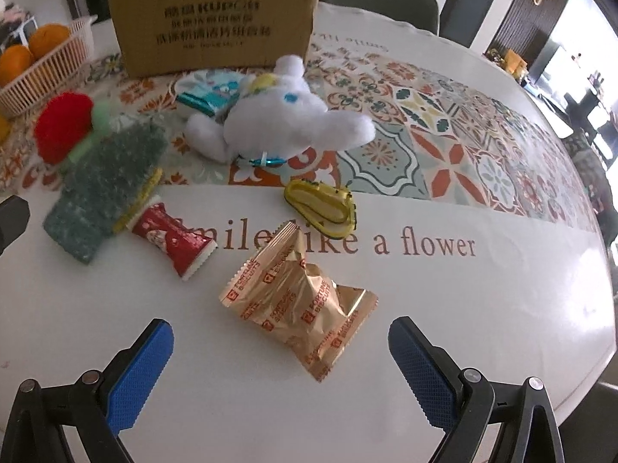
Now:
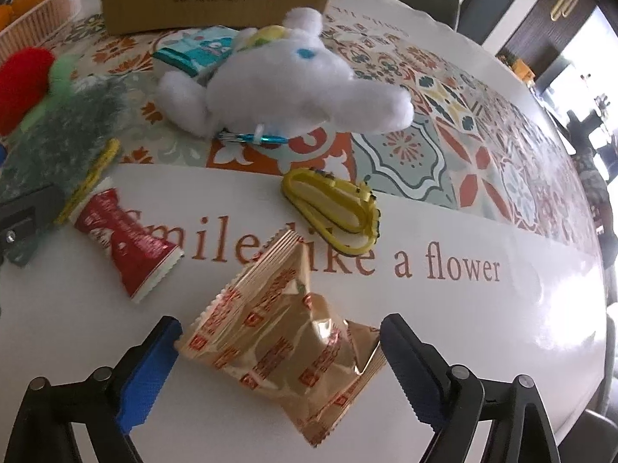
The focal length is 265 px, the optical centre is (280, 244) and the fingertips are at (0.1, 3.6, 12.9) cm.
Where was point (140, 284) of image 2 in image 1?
[187, 267]
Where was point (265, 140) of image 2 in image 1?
[269, 162]
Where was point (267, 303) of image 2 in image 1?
[277, 266]
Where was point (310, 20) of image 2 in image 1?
[294, 65]
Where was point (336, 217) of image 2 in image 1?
[325, 213]
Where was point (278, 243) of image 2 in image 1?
[283, 231]
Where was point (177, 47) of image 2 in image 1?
[195, 92]
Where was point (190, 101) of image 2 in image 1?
[212, 137]
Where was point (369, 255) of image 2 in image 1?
[353, 238]
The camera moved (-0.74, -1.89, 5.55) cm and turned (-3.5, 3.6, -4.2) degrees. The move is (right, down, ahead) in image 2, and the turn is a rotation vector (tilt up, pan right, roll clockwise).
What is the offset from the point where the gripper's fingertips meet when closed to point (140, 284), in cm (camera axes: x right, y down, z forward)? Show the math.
In image 1: (187, 267)
Lens distortion: large, but it mostly cancels out here
With the camera's turn undone = (187, 267) rotated by (3.5, -3.6, 4.2) degrees = (167, 243)
Parallax in y = 243 − 284 = -41 px
Pixels from centre = 243 − 244 = -1 px
Depth = (focal length × move down − pixels from centre × move ahead) ÷ parallax = (265 × (-1.89) − (-1) × 5.55) ÷ (-41) = (-500.85 − (-5.55)) ÷ (-41) = -495.3 ÷ (-41) = 12.1 cm
Right of the camera ≈ -7.1 cm
Down from the camera ≈ 2.1 cm
Offset = (right, down, depth) − fingertips = (-7.1, 2.1, 12.1) − (0.1, 3.6, 12.9) = (-7.2, -1.5, -0.8) cm
Between the fingers? no
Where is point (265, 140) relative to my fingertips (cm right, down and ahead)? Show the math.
In image 1: (269, 162)
Lens distortion: small
With the camera's turn undone = (269, 162) rotated by (3.5, -3.6, 4.2) degrees = (259, 142)
Parallax in x = 259 − 265 = -6 px, too small to triangulate
Depth ≈ 12.9 cm
Right of the camera ≈ -0.8 cm
Down from the camera ≈ -5.3 cm
Offset = (right, down, depth) − fingertips = (-0.8, -5.3, 12.9) − (0.1, 3.6, 12.9) = (-0.9, -8.9, 0.0) cm
Between the fingers? no
